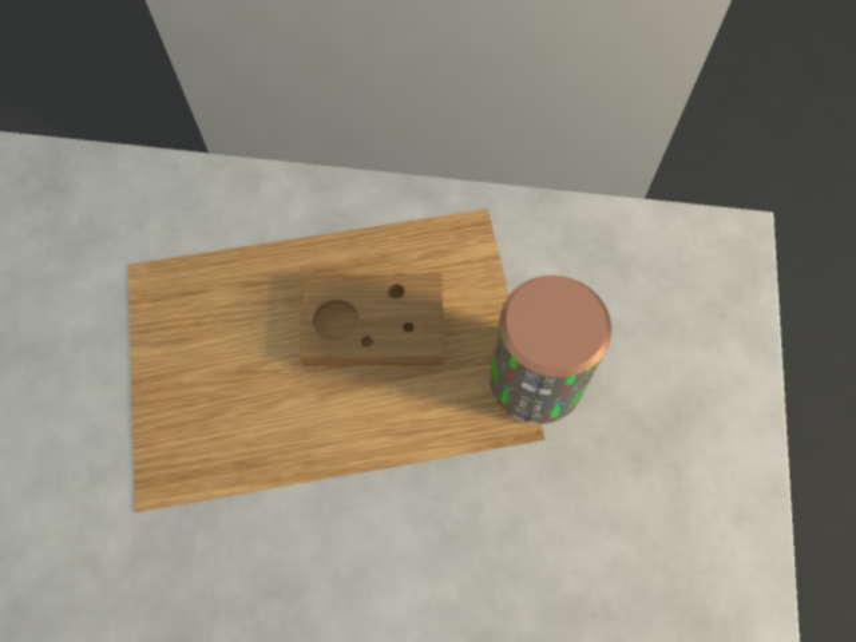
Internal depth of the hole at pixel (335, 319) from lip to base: 9mm
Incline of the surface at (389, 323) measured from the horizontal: 0 degrees
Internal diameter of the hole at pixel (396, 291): 14mm
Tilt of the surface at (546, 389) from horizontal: 90 degrees
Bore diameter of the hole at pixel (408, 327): 9mm
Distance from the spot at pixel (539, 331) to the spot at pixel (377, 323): 152mm
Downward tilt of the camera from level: 65 degrees
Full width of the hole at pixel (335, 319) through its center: 36mm
